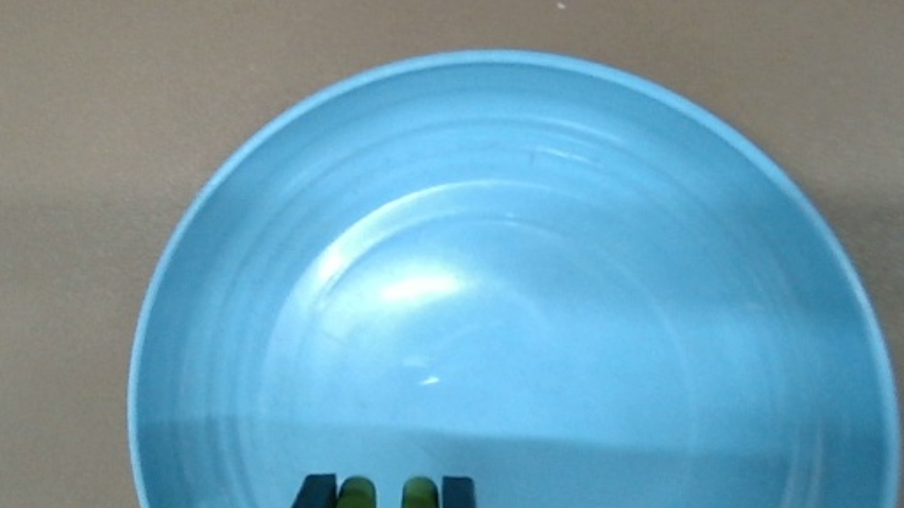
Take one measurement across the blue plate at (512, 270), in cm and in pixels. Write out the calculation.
True size ≈ 18.9 cm
Edge pixels: (152, 283), (895, 408)
Size in the image = √((895 - 152)² + (408 - 283)²) = 753 px
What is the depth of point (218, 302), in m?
0.20
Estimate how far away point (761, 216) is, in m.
0.17
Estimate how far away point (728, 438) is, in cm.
18.5
